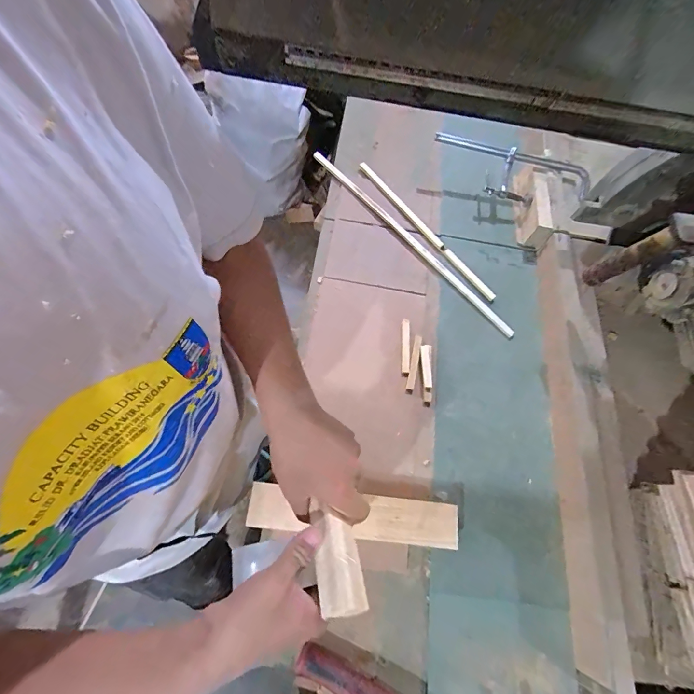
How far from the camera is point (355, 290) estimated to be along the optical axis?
0.72m

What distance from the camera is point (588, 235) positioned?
2.319 feet

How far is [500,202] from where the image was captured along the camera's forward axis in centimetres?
80.9

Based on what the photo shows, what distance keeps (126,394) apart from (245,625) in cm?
21.8

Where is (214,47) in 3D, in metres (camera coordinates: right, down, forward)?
(-0.110, -0.249, 0.301)

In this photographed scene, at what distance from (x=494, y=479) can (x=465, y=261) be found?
43.4cm

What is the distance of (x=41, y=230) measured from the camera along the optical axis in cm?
16.0

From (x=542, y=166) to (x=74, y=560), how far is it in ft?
3.20

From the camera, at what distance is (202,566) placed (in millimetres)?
585

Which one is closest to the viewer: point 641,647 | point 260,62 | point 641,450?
point 260,62

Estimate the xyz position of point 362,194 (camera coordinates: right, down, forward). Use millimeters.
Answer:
(35, -341, 809)

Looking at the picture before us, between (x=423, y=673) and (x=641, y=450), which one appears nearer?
(x=423, y=673)

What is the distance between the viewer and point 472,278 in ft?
2.42

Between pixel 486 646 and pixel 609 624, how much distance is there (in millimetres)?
166

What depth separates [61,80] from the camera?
0.562ft

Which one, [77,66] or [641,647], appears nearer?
[77,66]

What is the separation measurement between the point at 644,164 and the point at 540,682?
30.87 inches

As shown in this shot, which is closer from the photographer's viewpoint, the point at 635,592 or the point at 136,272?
the point at 136,272

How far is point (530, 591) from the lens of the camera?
0.53 m

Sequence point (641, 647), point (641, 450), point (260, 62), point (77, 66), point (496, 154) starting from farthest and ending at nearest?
1. point (496, 154)
2. point (641, 450)
3. point (641, 647)
4. point (260, 62)
5. point (77, 66)

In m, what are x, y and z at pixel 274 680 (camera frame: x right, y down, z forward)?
(-0.205, 0.946, 1.029)

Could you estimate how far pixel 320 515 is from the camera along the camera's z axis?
36.1 centimetres

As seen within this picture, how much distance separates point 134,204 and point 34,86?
0.06 metres
